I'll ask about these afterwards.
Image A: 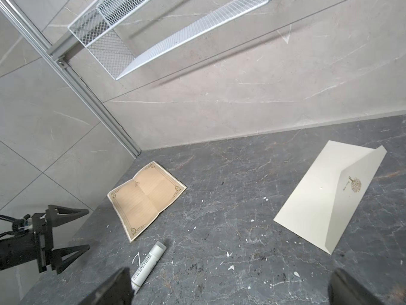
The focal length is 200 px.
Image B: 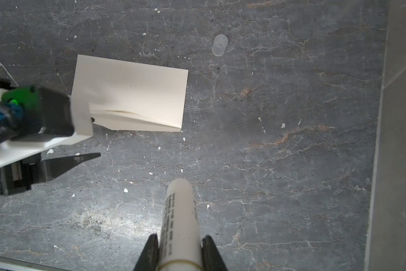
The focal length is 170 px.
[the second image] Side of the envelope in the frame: left.
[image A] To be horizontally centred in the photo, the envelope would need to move left.
